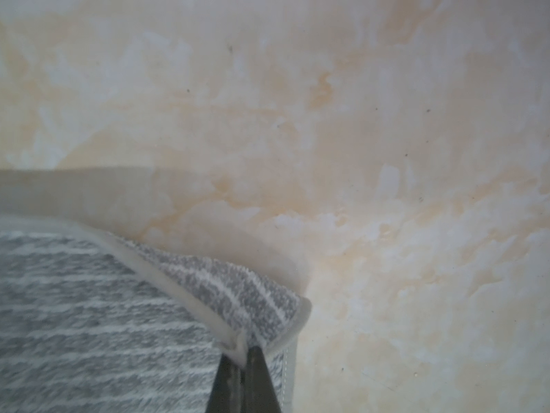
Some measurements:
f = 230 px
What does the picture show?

A gripper at the corner of a grey and white striped cloth on a pale, marbled surface.

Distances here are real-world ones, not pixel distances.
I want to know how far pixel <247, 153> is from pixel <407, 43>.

Approx. 89 mm

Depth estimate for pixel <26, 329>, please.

Approx. 89 mm

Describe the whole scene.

A grey and white striped cloth with a pale border lies at the lower left, its corner folded up at the tips of a dark gripper. The surface beneath is cream and beige with a marbled pattern and a few small dark specks. The rest of the surface is clear, and the cloth casts a soft shadow on it.

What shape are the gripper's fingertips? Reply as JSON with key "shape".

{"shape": "tapered"}

